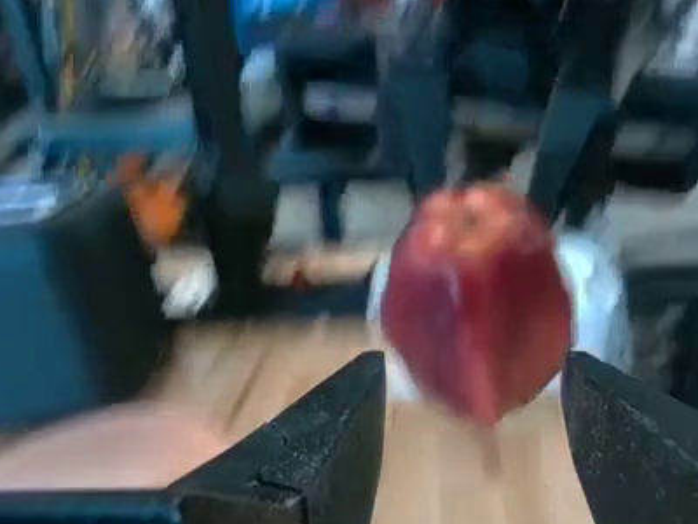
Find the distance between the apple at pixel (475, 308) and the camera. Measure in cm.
14.7 cm

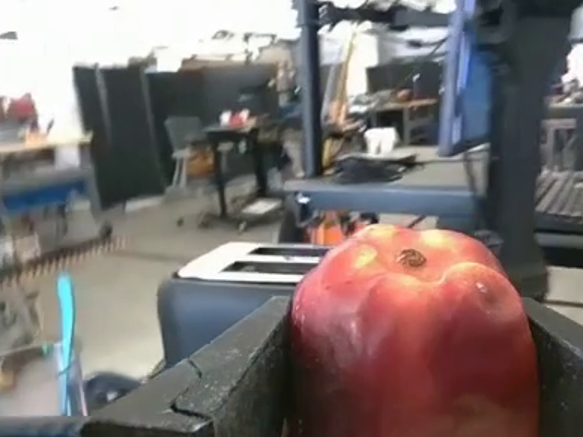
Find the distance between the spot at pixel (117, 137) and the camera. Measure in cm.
498.1 cm

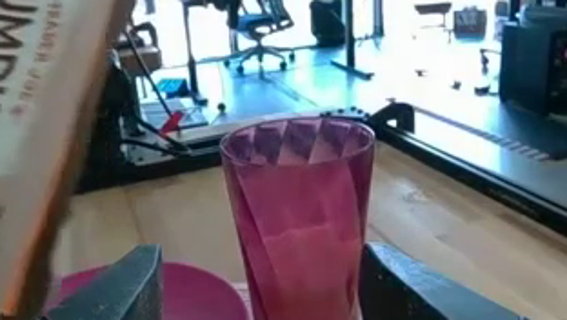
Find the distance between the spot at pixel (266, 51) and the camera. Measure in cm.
470.1 cm

